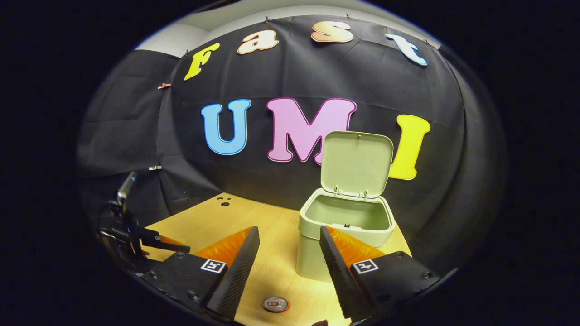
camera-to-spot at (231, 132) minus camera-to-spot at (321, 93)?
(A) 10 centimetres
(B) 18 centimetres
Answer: B
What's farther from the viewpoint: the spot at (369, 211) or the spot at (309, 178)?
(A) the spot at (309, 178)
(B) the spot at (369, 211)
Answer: A
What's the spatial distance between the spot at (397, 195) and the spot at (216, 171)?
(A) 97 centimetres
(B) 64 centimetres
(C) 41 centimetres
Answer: A
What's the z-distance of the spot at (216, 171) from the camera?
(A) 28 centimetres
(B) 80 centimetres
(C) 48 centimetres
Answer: B
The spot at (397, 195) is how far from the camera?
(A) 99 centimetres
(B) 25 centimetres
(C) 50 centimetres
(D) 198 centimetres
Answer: C
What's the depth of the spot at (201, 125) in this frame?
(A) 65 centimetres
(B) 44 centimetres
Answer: A
